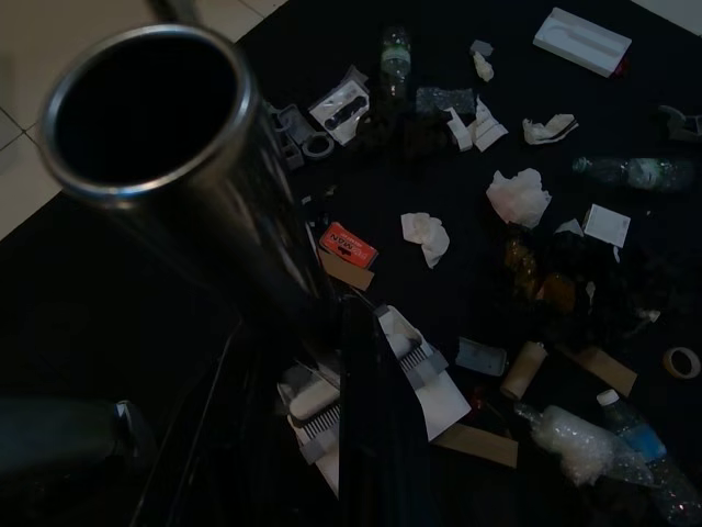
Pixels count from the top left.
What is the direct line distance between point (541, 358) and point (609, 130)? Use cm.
40.1 cm.

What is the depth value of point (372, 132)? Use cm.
68.9 cm.

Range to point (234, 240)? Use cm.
6.5 cm.

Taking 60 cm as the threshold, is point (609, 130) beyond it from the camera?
Yes.

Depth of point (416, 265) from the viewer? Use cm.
65.0 cm.

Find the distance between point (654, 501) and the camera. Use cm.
49.8 cm.

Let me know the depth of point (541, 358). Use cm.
57.9 cm.

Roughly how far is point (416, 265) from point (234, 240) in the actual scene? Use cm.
59.5 cm.

